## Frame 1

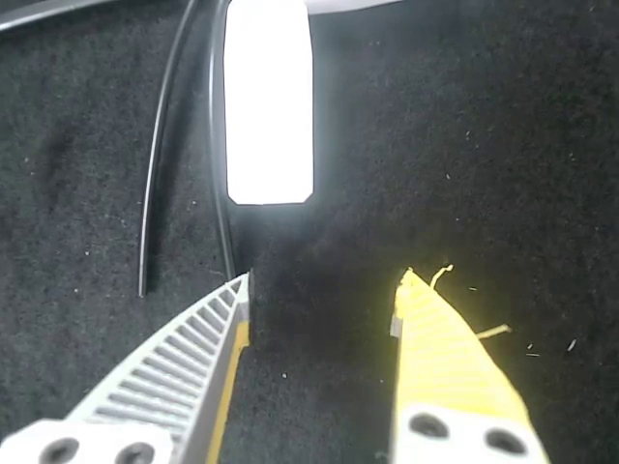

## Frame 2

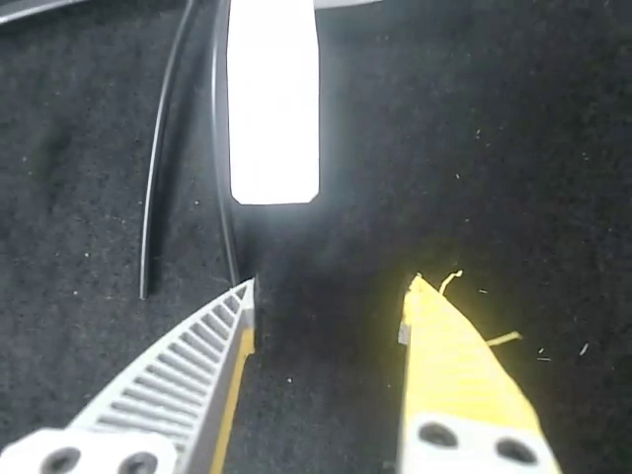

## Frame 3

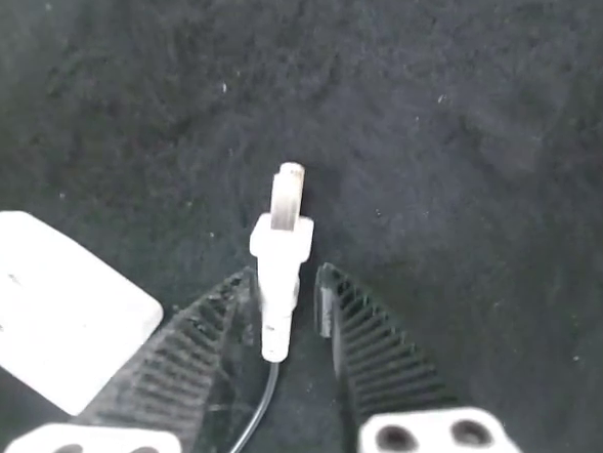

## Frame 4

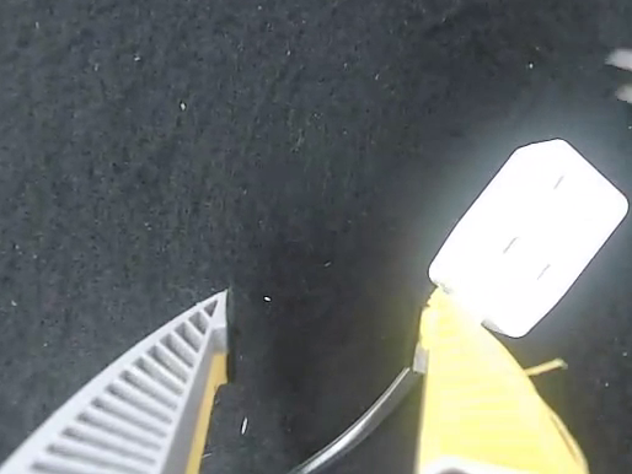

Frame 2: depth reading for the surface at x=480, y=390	0.089 meters.
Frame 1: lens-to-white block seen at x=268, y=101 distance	0.106 meters.
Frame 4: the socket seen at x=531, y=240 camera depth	0.151 meters.
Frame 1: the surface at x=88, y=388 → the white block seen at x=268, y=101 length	0.110 meters.
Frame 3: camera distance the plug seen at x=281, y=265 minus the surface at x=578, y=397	-0.031 meters.
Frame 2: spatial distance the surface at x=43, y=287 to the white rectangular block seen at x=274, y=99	0.095 meters.
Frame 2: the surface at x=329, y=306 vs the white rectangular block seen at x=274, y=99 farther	The surface at x=329, y=306.
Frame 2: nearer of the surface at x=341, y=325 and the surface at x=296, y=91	The surface at x=296, y=91.
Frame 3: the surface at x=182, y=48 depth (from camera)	0.123 meters.
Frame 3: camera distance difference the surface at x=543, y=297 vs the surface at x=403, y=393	0.055 meters.
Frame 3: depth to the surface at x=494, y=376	0.139 meters.
